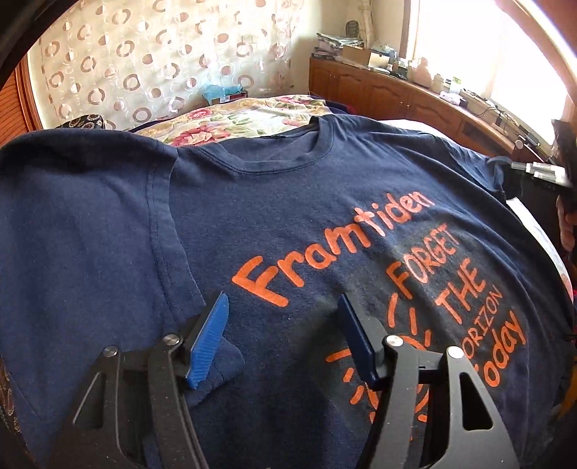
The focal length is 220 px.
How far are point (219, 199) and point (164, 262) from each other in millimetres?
68

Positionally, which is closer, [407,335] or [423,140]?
[407,335]

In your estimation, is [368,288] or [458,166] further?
[458,166]

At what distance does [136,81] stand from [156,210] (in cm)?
188.7

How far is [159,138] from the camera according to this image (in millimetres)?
855

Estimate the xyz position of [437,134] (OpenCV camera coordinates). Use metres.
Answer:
(0.306, -0.215, 0.324)

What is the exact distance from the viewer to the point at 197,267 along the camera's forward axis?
0.132 meters

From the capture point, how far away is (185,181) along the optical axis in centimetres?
16.7

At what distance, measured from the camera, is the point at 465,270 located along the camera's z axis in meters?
0.137

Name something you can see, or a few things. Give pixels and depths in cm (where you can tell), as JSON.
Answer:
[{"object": "navy T-shirt", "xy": [289, 202], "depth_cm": 17.5}, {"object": "curtain", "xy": [162, 65]}]

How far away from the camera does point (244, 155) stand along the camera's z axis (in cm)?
20.4

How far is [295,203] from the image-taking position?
0.175 m

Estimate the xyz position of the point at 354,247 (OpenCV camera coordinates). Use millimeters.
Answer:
(50, 4, 151)

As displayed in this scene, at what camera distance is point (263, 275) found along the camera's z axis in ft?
0.442

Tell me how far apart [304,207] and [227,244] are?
2.62 inches

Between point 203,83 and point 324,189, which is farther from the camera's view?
point 203,83

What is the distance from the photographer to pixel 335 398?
0.090 metres

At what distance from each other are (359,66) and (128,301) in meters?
1.921
